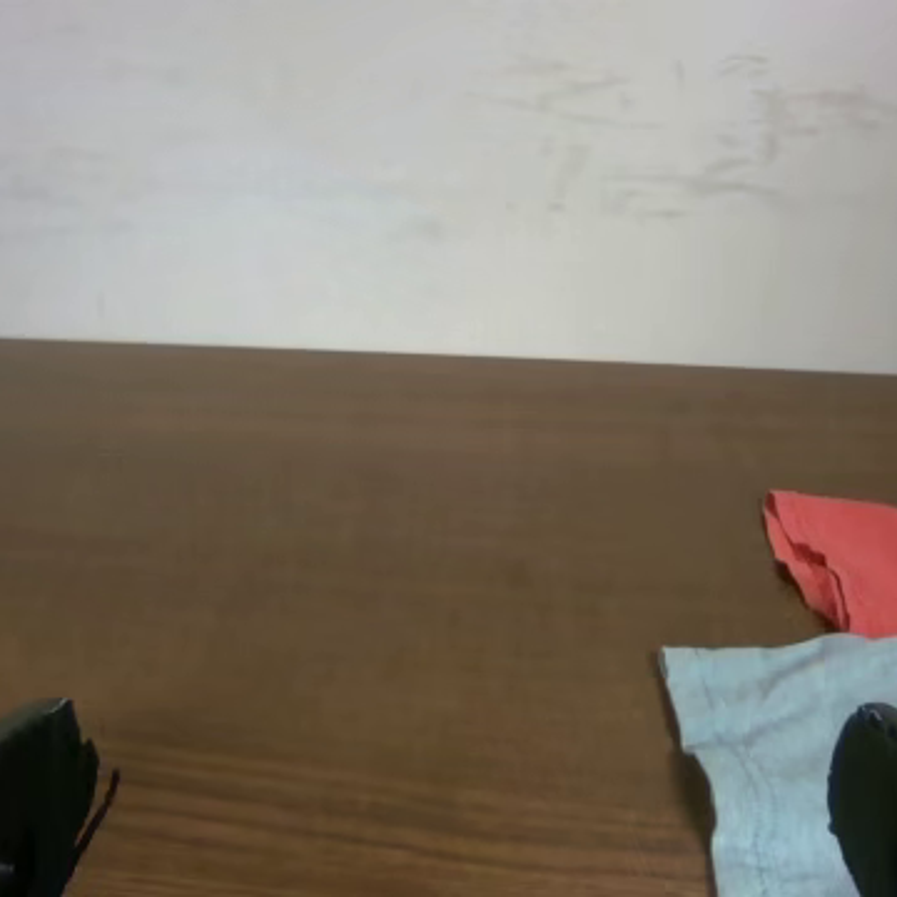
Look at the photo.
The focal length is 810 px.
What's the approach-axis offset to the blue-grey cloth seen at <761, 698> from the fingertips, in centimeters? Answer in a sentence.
The along-axis distance from the fingertips to the blue-grey cloth seen at <761, 698> works out to 17.8 cm.
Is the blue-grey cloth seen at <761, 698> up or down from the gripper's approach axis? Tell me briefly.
Shift down.
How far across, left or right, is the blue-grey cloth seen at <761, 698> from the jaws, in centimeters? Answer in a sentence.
The lateral shift required before the jaws line up with the blue-grey cloth seen at <761, 698> is 11.9 cm right.
